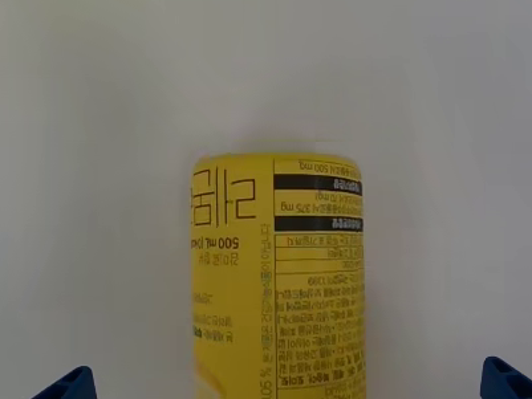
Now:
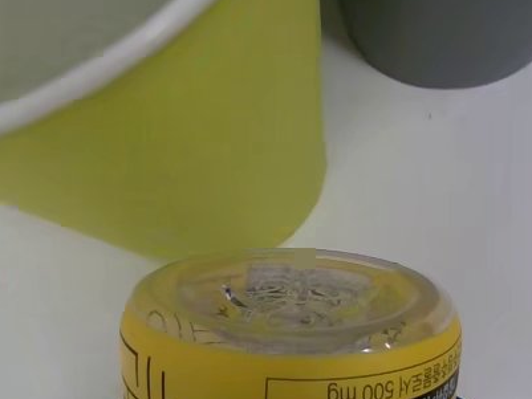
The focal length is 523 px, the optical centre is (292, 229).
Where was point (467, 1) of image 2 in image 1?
out of view
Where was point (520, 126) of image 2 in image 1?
out of view
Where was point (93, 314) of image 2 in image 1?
out of view
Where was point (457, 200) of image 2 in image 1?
out of view
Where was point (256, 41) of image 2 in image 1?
out of view
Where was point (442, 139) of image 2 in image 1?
out of view
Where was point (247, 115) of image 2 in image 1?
out of view
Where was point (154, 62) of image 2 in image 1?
out of view
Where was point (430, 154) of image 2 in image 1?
out of view
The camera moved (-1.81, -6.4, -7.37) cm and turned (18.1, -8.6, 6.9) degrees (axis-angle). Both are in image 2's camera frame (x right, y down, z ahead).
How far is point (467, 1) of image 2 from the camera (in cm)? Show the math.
Match in image 1: out of view, so can't triangulate
Depth ≈ 28.0 cm
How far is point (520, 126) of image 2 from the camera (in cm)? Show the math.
Match in image 1: out of view, so can't triangulate
Depth ≈ 34.5 cm
